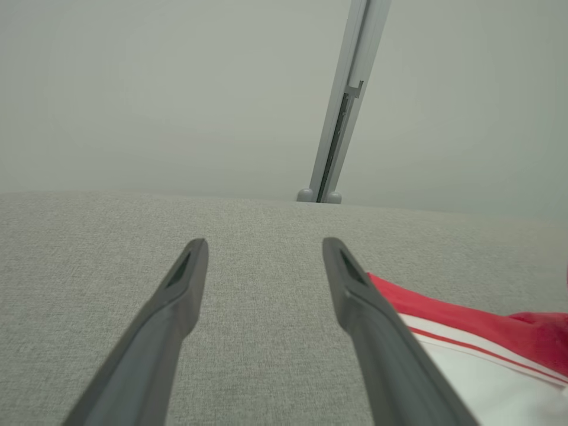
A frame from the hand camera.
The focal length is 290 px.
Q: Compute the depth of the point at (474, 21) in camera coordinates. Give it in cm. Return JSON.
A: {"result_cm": 59.9}
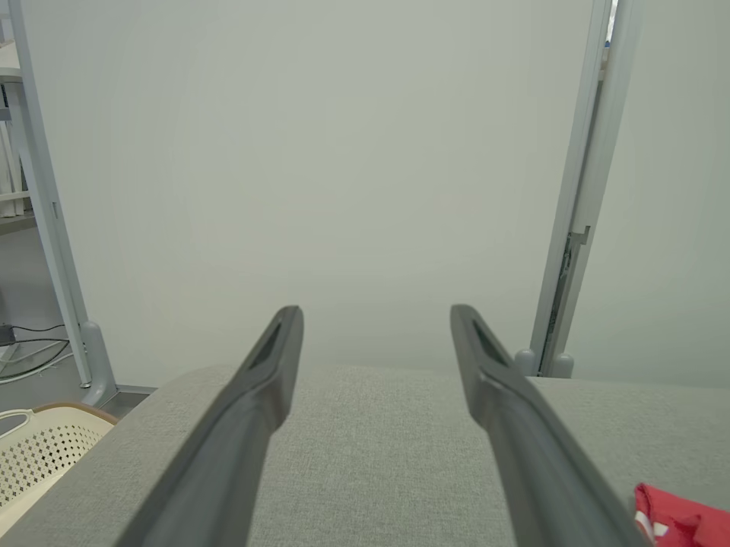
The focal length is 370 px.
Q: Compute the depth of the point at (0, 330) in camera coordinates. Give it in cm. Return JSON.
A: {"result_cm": 115.0}
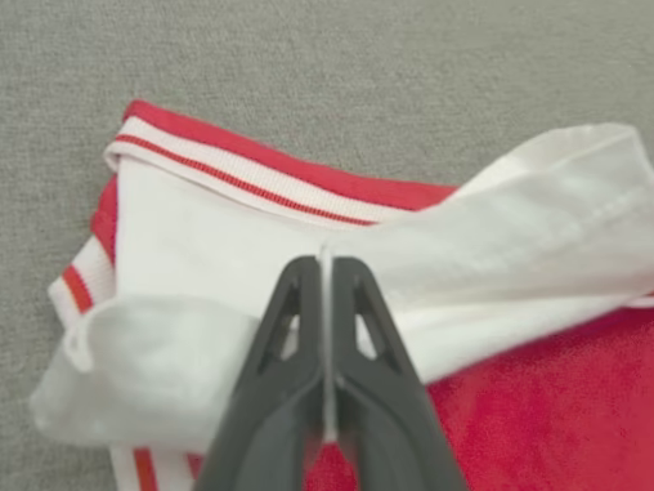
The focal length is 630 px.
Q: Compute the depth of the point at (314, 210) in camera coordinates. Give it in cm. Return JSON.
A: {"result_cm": 18.3}
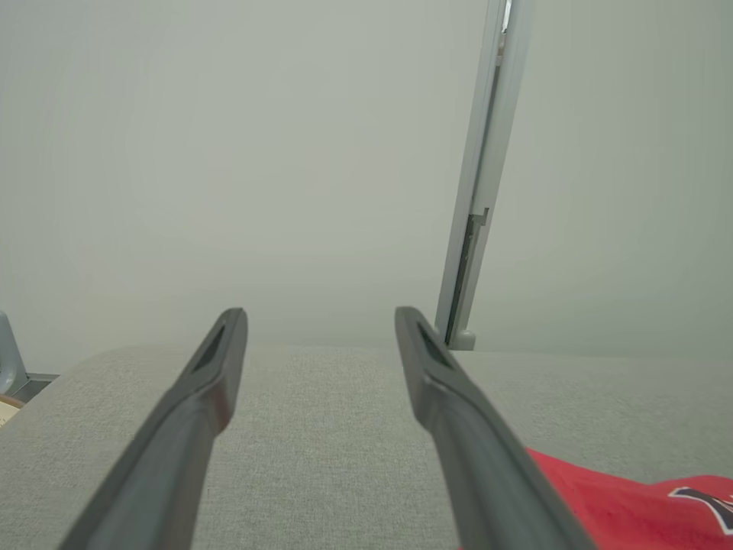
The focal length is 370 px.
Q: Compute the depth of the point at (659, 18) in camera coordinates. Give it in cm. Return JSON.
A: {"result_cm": 65.1}
